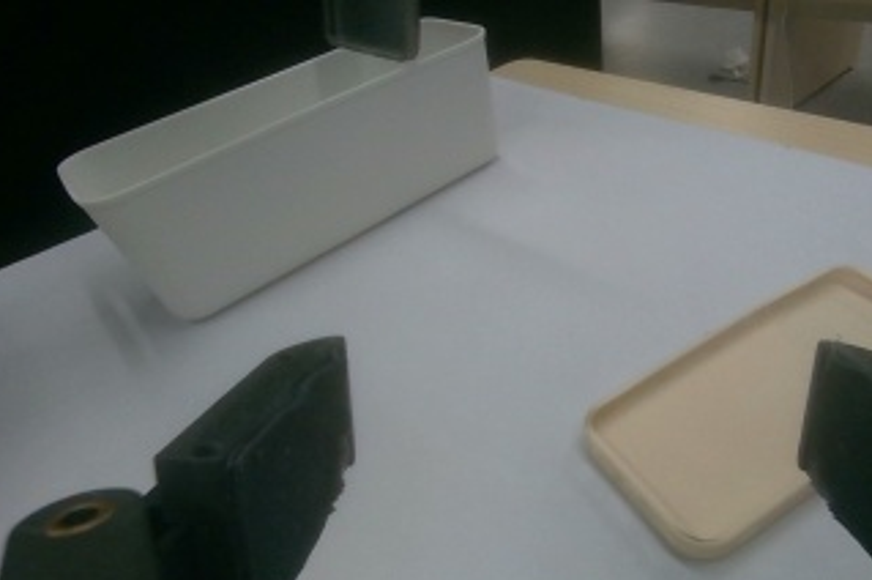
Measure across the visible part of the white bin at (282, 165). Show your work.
Physical size ≈ 26.5 cm
Edge pixels: (117, 243), (485, 38)
Size in pixels = √((485 - 117)² + (243 - 38)²) = 421 px
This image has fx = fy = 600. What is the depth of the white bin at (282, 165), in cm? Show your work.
Depth = focal length × physical size / size in pixels = 600 × 26.5 / 421 = 37.8 cm
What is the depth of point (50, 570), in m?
0.05
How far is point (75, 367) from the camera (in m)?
0.36
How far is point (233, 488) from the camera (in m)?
0.06
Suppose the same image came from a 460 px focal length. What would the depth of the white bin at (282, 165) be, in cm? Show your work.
Depth = focal length × physical size / size in pixels = 460 × 26.5 / 421 = 29.0 cm
